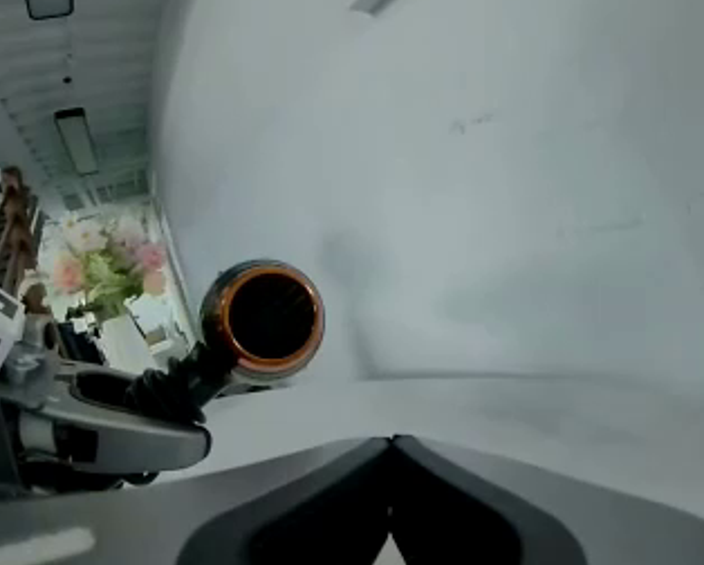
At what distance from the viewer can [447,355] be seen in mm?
530

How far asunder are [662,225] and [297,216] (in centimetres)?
73.4

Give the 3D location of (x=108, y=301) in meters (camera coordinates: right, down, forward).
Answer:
(-0.373, 0.029, 0.472)

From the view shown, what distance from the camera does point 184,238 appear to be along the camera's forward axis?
2435 millimetres

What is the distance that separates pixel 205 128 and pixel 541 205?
4.575 feet

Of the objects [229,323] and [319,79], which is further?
[319,79]

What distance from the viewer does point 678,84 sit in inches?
7.28

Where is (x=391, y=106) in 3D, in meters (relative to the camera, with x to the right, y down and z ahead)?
(0.055, -0.265, 0.473)

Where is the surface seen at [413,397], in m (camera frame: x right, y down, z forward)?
(0.083, 0.161, 0.452)

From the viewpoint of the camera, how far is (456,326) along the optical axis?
0.49 meters

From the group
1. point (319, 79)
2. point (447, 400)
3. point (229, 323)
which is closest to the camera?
point (229, 323)

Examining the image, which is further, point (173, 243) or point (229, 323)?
point (173, 243)

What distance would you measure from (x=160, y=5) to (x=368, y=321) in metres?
2.40

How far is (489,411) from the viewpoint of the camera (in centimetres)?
35.3

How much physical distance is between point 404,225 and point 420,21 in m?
0.30

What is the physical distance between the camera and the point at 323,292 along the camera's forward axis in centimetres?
82.4

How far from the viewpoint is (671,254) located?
9.16 inches

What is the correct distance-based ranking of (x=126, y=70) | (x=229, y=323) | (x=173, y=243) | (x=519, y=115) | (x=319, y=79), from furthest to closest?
1. (x=173, y=243)
2. (x=126, y=70)
3. (x=319, y=79)
4. (x=519, y=115)
5. (x=229, y=323)

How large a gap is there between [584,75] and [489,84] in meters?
0.11

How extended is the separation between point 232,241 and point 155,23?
1811 millimetres

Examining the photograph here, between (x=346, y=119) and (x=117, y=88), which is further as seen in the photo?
(x=117, y=88)

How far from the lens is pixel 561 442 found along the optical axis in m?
0.26

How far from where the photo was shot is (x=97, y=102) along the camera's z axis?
7.882 feet
